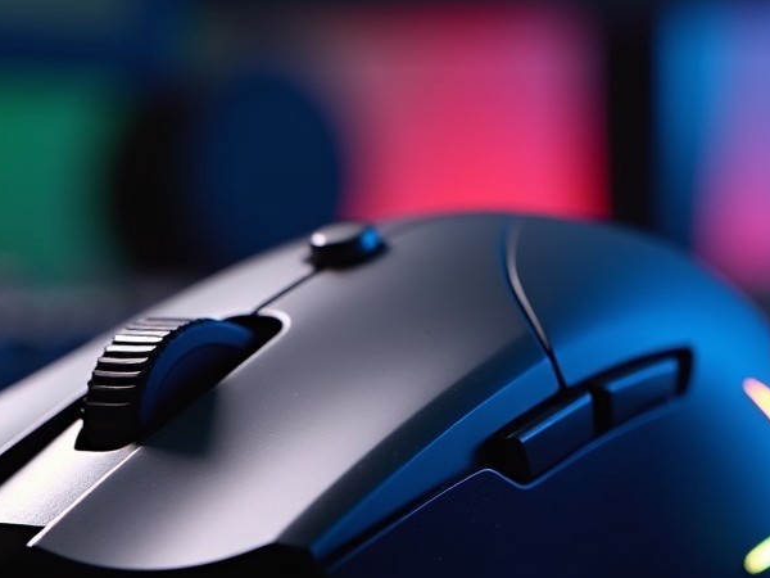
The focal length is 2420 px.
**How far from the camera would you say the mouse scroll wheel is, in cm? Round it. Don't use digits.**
twenty-four centimetres

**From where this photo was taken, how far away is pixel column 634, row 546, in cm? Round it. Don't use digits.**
twenty-five centimetres

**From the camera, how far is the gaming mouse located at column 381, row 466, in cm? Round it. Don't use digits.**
twenty-three centimetres

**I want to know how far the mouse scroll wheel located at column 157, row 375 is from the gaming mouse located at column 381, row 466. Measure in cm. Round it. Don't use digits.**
three centimetres

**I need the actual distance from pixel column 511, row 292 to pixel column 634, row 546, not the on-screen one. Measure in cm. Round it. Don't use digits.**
three centimetres

